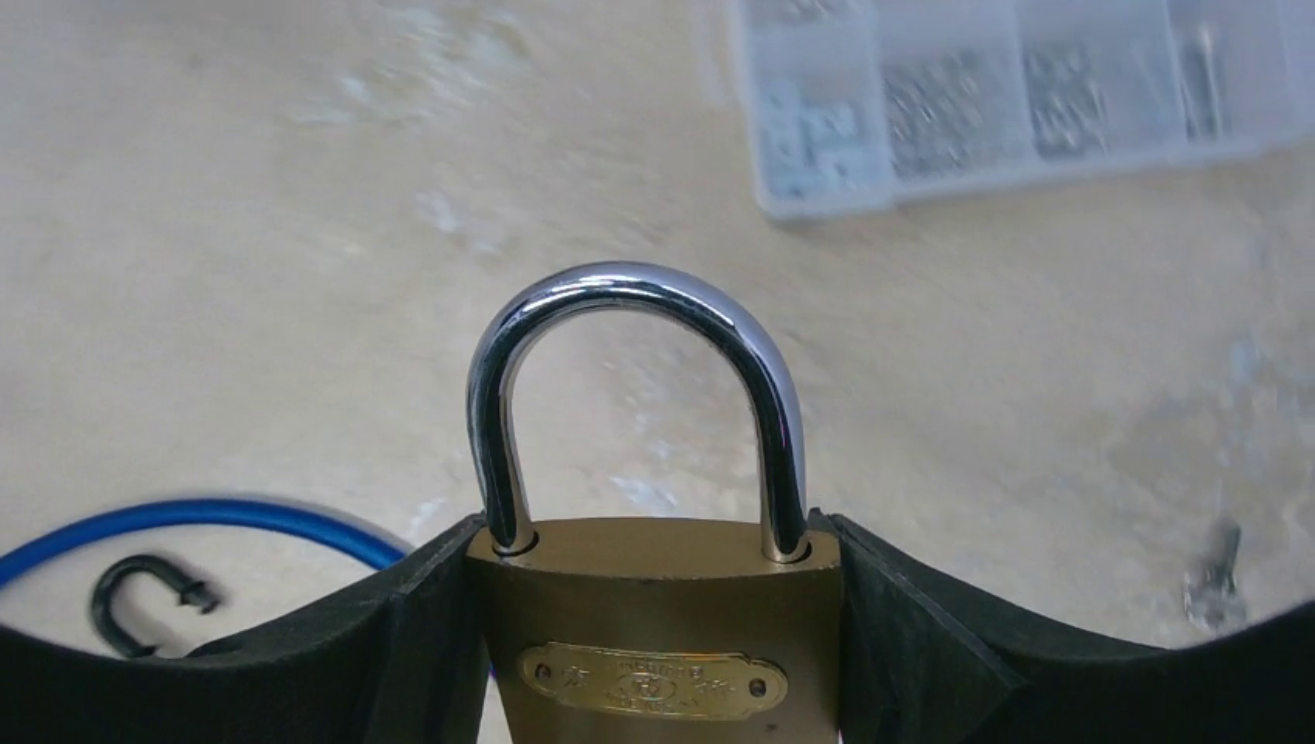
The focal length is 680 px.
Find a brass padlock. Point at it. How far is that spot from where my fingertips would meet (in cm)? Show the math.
Where the fingertips would meet: at (658, 546), depth ≈ 14.6 cm
Brass padlock: at (659, 620), depth ≈ 10.8 cm
Forward = object depth - fingertip depth = 10.8 - 14.6 = -3.8 cm
Right of the fingertips ≈ 0.1 cm
Down from the fingertips ≈ 0.3 cm
Distance = sqrt(forward^2 + right^2 + down^2) = sqrt((-3.8)^2 + 0.1^2 + 0.3^2) = 3.8 cm
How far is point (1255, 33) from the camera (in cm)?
24.0
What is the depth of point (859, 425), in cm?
28.5
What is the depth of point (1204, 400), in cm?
27.4
